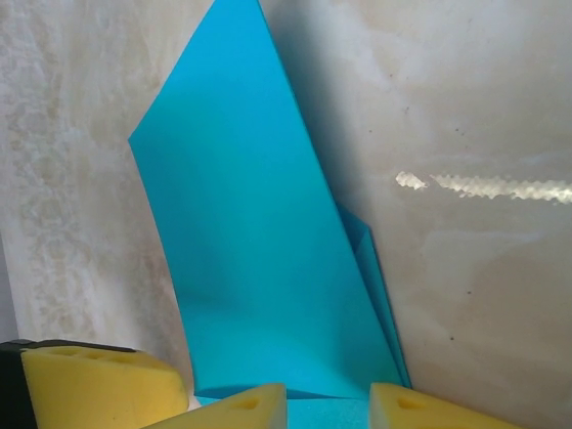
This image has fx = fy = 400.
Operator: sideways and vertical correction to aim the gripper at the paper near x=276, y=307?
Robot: 1.4 cm to the left and 1.0 cm up.
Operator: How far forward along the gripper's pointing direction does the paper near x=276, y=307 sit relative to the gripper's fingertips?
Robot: About 2.3 cm.
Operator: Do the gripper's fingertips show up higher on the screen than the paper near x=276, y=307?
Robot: No.
